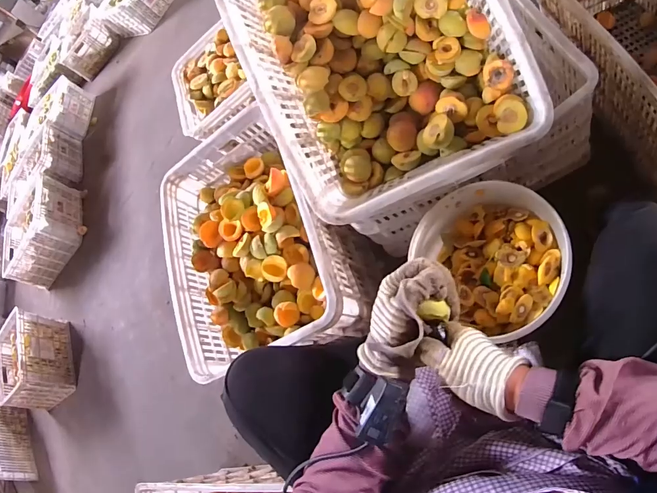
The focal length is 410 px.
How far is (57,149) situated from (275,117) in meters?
1.942

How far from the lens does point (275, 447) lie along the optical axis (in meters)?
0.433

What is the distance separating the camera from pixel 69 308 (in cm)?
164.5

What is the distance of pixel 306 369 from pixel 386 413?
0.165 metres

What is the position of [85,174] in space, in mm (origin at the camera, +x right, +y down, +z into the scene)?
(-1324, -341, 1872)

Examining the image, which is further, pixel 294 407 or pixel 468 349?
pixel 294 407

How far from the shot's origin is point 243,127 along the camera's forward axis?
885 millimetres

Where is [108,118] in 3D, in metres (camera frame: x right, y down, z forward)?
(-1.235, -0.660, 1.912)

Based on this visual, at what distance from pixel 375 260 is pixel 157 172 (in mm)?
969

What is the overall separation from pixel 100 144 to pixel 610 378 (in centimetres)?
223.7

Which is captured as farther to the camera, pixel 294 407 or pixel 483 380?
pixel 294 407

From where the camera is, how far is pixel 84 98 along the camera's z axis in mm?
2114

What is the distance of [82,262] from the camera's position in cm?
165.2

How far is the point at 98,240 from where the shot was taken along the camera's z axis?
1.600 metres

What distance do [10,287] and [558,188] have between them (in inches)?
130.71

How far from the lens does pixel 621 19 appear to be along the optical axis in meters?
0.699

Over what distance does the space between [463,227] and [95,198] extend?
170.3 centimetres

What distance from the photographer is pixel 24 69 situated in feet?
12.501

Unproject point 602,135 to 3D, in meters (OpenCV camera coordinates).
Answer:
(0.623, -0.245, 0.745)

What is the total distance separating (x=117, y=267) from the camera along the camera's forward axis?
4.682 ft
